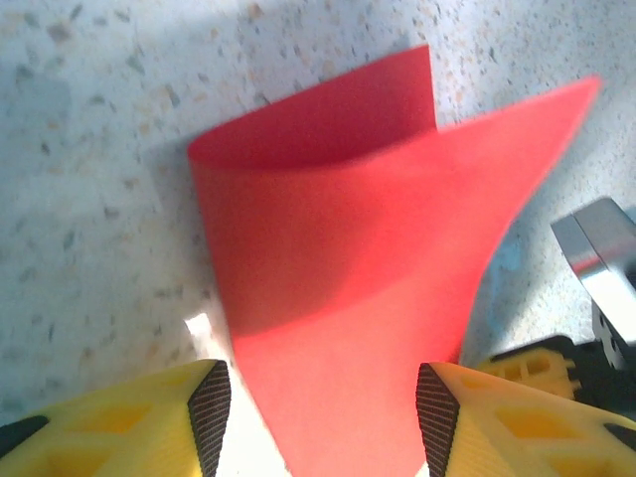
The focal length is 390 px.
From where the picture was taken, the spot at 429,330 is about one hundred fifty-seven millimetres away.
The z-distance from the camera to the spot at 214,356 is one hundred two millimetres.
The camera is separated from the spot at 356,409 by one hundred forty-one millimetres.
